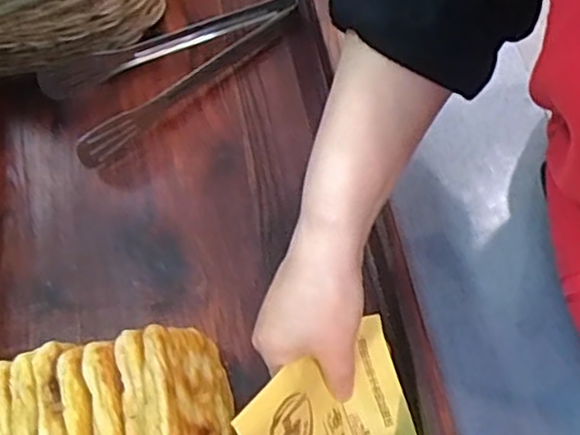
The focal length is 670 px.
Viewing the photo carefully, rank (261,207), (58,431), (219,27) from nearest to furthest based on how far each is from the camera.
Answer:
(58,431) < (261,207) < (219,27)

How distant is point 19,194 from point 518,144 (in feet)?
1.340

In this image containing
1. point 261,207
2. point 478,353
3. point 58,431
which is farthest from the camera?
point 261,207

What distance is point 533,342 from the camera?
18.82 inches

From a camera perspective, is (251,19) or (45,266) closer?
(45,266)

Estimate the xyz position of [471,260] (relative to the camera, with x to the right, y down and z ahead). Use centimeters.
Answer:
(13.9, 3.3, 50.7)

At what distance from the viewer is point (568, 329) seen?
18.82 inches

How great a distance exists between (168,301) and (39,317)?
0.092 meters

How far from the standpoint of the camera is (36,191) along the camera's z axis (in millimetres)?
546

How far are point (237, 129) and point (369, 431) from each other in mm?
268

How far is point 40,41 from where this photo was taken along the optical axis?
0.548m

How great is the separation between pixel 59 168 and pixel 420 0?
0.345 meters

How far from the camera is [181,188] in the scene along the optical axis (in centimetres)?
54.5

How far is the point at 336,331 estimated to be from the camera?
377 mm

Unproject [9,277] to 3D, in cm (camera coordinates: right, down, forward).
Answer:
(-21.3, 4.6, 51.3)

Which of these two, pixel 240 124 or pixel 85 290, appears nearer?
pixel 85 290

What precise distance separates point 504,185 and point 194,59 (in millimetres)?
283

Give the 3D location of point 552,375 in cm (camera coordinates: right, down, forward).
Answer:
(18.6, 11.2, 46.5)

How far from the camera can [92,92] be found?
586mm

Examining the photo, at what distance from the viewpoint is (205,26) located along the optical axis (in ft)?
1.918

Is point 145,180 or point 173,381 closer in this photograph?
point 173,381

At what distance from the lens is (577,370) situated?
0.464 metres

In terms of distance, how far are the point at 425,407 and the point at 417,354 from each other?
3.2 centimetres
